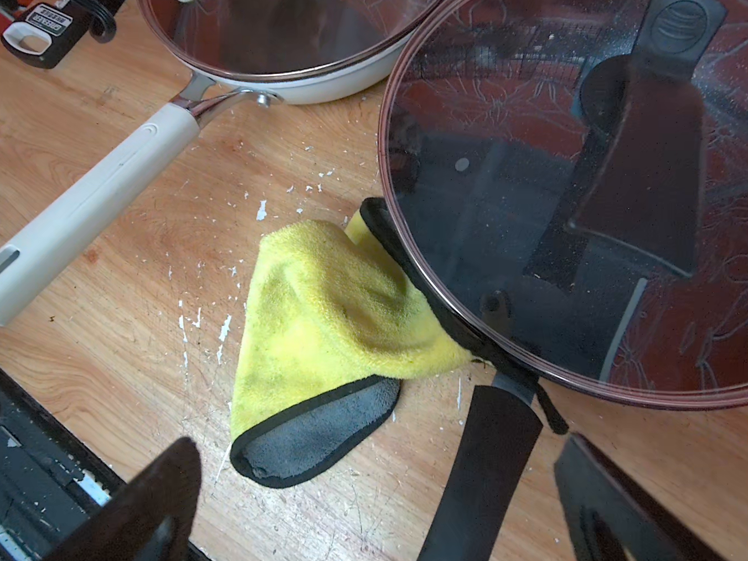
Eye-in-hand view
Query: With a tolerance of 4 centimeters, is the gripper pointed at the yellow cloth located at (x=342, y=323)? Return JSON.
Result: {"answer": false}
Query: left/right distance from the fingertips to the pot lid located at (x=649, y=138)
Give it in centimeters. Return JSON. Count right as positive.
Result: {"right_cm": 10.7}
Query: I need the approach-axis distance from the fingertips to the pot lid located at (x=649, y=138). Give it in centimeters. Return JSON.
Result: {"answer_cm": 9.1}
